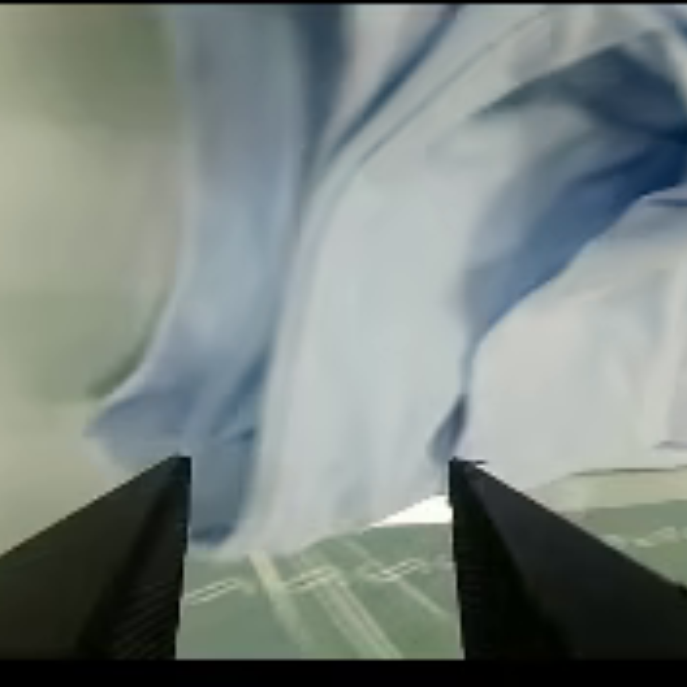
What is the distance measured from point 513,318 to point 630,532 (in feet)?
0.474

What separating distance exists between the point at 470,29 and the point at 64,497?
15.8 centimetres

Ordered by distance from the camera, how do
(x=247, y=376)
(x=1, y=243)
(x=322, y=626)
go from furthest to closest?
1. (x=322, y=626)
2. (x=247, y=376)
3. (x=1, y=243)

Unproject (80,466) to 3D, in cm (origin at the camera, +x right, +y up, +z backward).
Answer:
(-6.7, -3.1, -23.7)

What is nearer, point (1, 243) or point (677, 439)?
point (1, 243)

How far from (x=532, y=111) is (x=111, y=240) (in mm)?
124

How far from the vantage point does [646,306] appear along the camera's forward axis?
330 mm

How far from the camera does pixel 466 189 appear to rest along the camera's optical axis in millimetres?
262

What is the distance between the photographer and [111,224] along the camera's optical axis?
0.211 meters

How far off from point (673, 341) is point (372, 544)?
0.134m

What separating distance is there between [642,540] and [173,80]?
29.1cm

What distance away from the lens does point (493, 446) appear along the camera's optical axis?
32.0 centimetres

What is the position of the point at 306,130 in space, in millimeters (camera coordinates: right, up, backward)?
(-9, 51, -225)

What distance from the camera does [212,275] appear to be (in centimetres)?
23.1

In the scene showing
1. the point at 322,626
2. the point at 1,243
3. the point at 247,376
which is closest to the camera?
the point at 1,243

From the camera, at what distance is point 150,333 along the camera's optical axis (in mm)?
230

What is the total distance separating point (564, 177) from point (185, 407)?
0.131 meters

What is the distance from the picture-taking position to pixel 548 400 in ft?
1.064

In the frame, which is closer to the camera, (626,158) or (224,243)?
(224,243)

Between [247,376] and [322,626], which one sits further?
[322,626]

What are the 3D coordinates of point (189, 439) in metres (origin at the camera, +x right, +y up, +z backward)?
(-0.041, -0.026, -0.250)

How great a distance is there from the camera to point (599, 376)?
1.091 feet

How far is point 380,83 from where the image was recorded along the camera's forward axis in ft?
0.759
